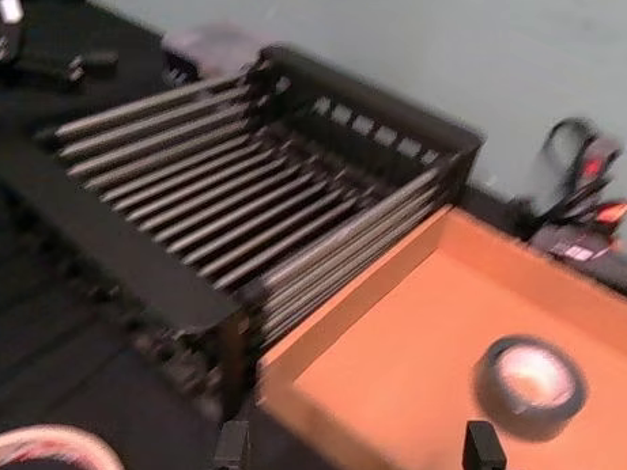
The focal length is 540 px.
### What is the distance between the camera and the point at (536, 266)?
0.367 m.

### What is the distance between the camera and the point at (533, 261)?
0.368 m.

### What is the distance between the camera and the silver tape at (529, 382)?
0.323 m.

